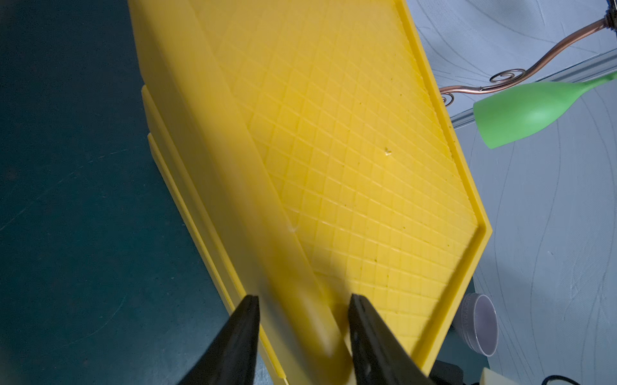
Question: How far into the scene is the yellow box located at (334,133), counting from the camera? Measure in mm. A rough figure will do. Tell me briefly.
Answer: It's roughly 105 mm from the lens.

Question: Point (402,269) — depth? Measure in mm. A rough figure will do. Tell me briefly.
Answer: 114 mm.

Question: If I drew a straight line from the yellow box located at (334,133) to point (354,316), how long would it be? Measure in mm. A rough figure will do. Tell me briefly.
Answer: Close to 76 mm.

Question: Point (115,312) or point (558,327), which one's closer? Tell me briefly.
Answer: Point (115,312) is closest.

